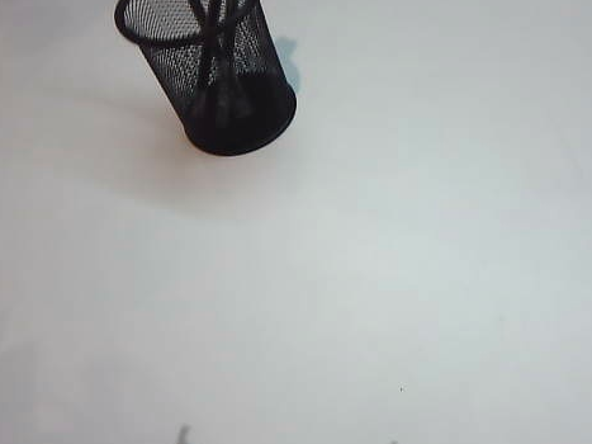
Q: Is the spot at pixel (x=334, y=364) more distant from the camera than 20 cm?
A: yep
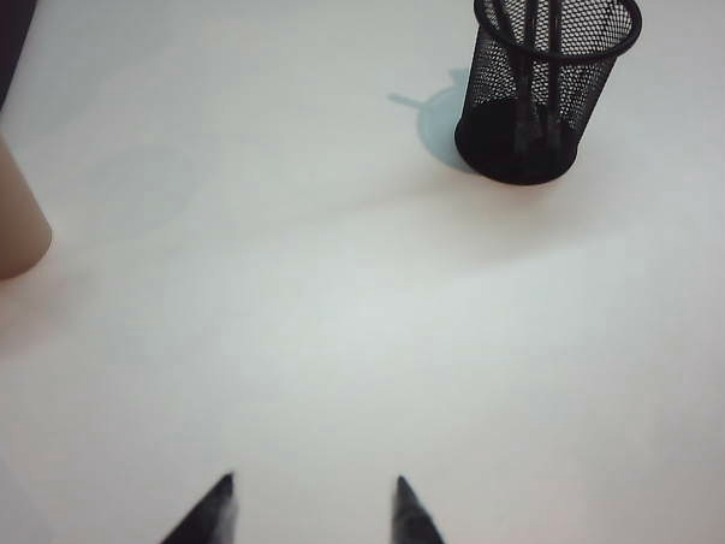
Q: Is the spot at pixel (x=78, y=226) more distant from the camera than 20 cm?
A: yep
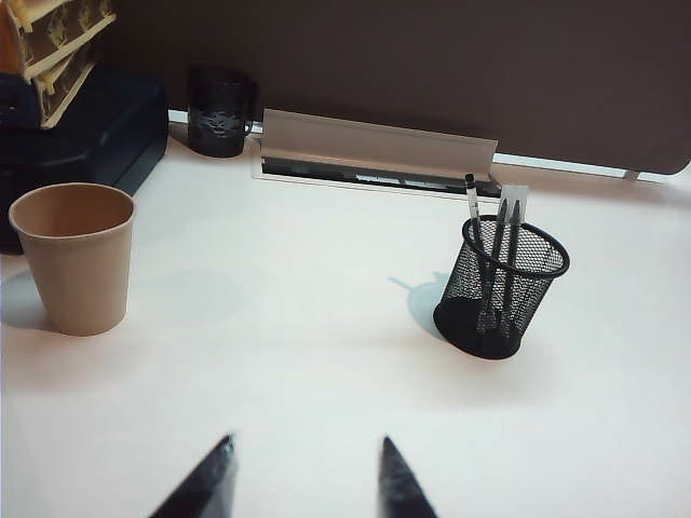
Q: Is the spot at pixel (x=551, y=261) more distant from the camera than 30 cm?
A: yep
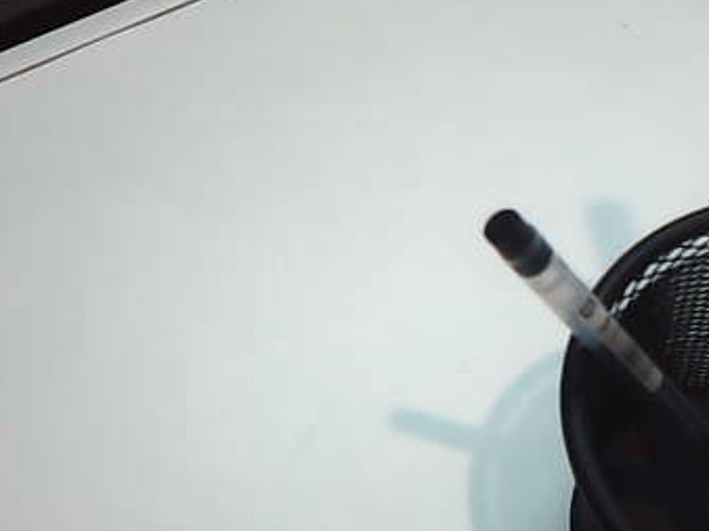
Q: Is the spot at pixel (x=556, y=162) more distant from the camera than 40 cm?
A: nope
